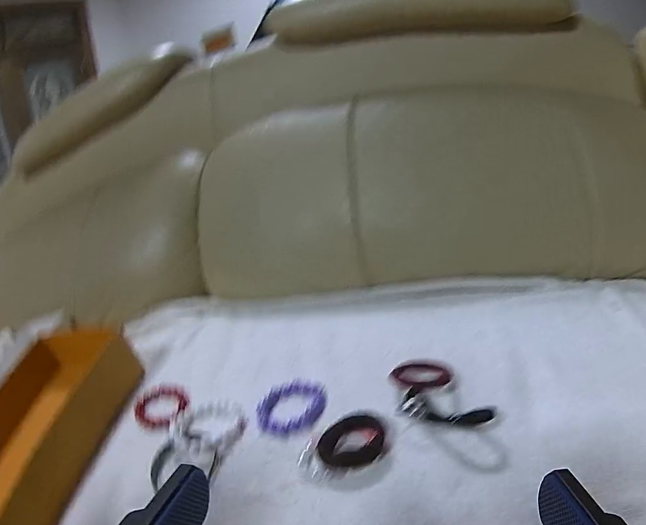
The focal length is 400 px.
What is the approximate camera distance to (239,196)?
0.527 meters

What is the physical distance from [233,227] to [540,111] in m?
0.420

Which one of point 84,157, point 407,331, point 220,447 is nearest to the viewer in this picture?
point 220,447

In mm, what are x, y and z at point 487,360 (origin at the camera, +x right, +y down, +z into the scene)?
(135, 78, 301)

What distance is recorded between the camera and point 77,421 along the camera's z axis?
0.307 m

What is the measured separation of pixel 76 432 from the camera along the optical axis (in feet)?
0.995

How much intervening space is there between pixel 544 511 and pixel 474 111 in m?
0.456

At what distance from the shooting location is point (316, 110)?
0.522m

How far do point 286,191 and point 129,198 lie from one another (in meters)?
0.305

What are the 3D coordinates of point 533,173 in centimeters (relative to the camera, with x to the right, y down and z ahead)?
(23.2, -11.2, 40.2)

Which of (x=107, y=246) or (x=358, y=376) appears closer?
(x=358, y=376)

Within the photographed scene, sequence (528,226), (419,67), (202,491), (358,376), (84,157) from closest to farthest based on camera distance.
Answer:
(202,491)
(358,376)
(528,226)
(419,67)
(84,157)

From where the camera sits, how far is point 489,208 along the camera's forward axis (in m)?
0.410

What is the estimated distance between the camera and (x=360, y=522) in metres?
0.197

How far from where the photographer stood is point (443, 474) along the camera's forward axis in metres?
0.216

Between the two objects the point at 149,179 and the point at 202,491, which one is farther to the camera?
the point at 149,179

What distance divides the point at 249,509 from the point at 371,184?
35.1 centimetres

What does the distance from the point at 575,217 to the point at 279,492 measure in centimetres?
41.1

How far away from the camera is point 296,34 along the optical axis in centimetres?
58.3

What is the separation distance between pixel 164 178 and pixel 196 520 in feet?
1.986

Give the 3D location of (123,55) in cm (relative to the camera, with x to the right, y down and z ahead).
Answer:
(-215.6, -234.1, 349.0)

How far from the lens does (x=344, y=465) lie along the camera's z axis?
0.236 meters
